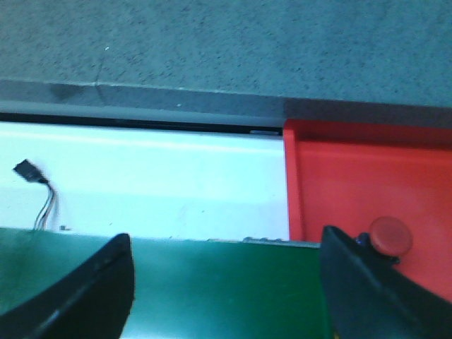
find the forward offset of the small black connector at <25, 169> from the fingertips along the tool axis 30 cm or so.
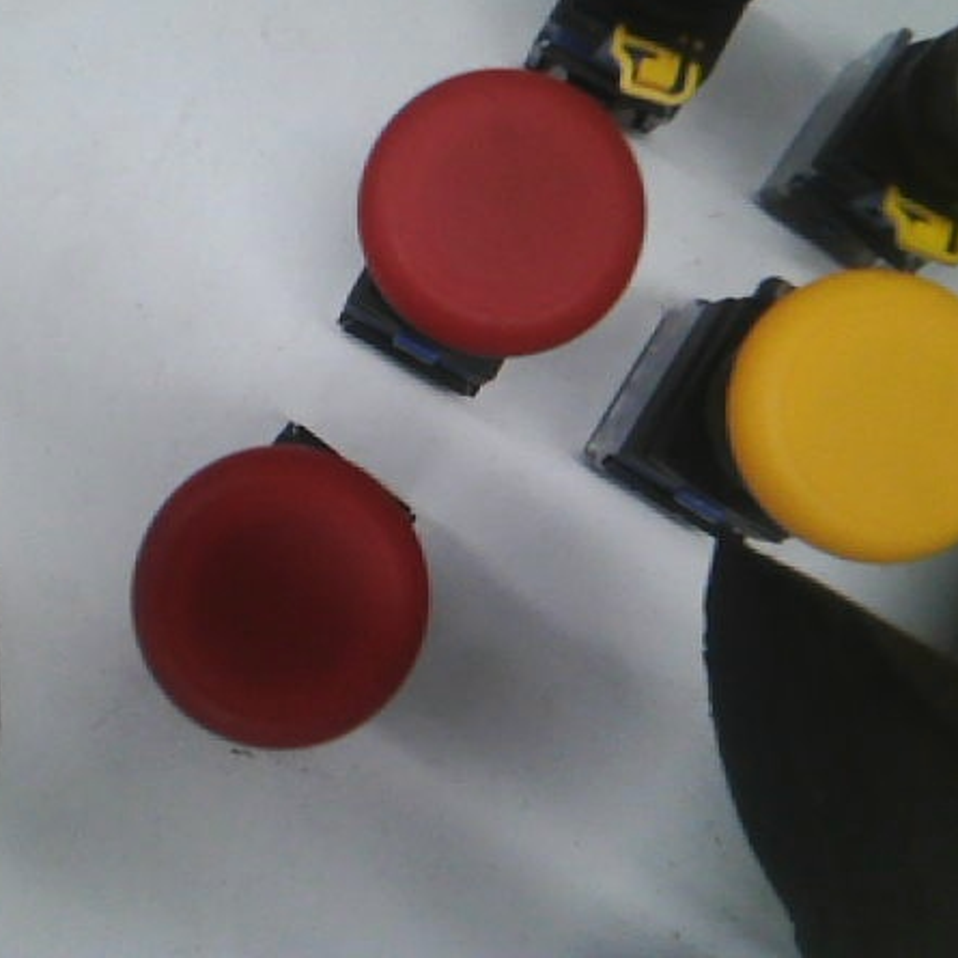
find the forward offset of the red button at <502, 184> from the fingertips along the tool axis 4 cm or so.
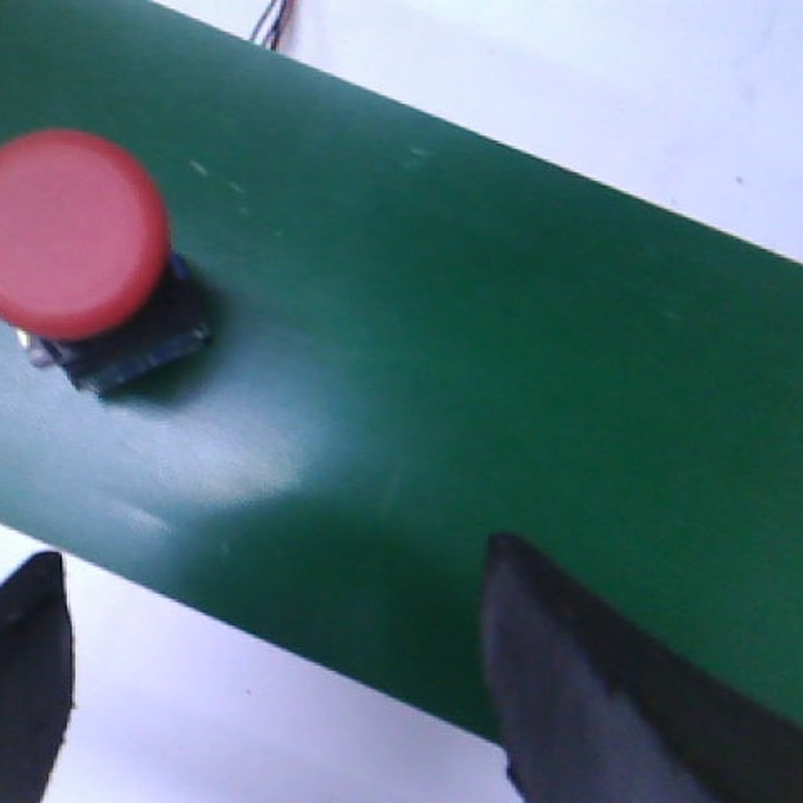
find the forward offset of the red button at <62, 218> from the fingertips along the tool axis 5 cm or so.
